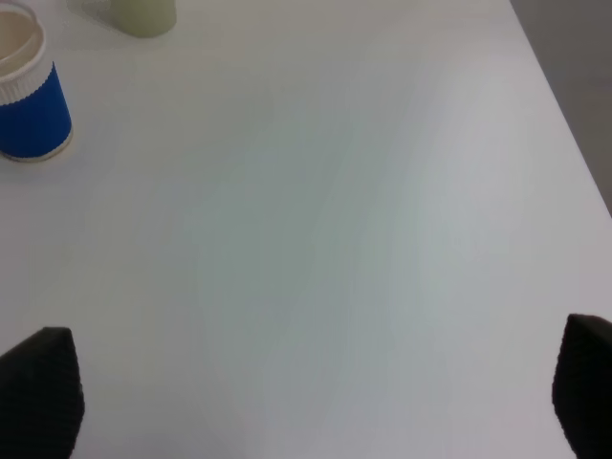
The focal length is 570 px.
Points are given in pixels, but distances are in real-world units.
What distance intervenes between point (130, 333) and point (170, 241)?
0.233ft

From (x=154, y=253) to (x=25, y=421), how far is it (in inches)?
11.97

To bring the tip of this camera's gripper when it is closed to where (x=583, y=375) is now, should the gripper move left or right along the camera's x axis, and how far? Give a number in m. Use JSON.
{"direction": "right", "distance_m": 0.050}

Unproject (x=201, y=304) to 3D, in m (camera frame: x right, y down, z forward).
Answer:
(-0.066, 0.046, 0.370)

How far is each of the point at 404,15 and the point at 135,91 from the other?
0.861 ft

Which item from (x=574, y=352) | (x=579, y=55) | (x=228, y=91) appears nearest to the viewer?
(x=574, y=352)

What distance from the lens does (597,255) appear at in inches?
15.51

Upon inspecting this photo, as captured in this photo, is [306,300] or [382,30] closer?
[306,300]

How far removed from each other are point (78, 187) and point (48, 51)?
96 mm

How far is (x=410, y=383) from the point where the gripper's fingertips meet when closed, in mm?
235

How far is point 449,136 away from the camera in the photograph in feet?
1.509

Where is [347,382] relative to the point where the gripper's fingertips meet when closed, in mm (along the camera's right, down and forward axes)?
(21, 58, 220)

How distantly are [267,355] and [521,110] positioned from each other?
29.5cm

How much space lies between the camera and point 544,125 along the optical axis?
0.467m

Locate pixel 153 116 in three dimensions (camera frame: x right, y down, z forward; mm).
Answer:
(-122, -95, 473)

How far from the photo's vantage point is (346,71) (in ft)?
1.662

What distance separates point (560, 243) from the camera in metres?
0.400

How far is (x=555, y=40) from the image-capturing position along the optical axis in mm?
821

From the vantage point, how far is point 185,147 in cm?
45.2

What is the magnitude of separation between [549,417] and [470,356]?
5.3cm

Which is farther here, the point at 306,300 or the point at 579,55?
the point at 579,55

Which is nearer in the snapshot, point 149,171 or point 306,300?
point 306,300

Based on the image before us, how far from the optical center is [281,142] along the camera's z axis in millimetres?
456

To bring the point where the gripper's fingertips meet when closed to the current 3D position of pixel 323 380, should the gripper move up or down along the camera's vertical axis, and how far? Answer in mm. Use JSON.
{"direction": "down", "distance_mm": 56}

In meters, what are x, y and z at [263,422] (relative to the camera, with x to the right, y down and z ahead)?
(-0.023, 0.106, 0.326)

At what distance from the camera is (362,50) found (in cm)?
52.4

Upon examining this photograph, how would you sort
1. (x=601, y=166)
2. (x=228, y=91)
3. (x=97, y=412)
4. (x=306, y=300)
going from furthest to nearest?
(x=601, y=166), (x=228, y=91), (x=306, y=300), (x=97, y=412)
